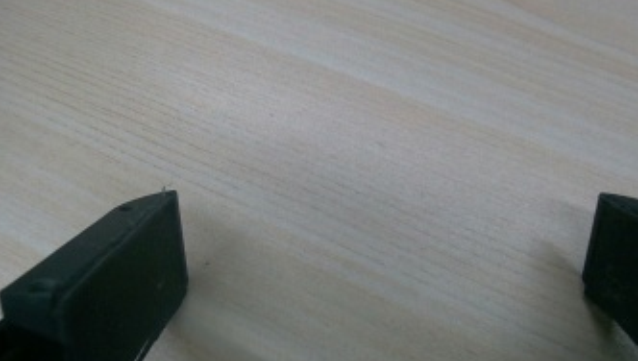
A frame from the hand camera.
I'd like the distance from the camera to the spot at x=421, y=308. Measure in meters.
The range from the camera to the spot at x=421, y=308 is 0.094 meters.
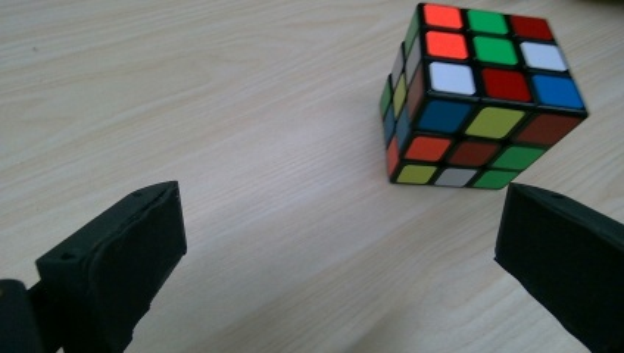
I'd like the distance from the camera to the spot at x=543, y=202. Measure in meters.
The range from the camera to the spot at x=543, y=202 is 0.075 meters.
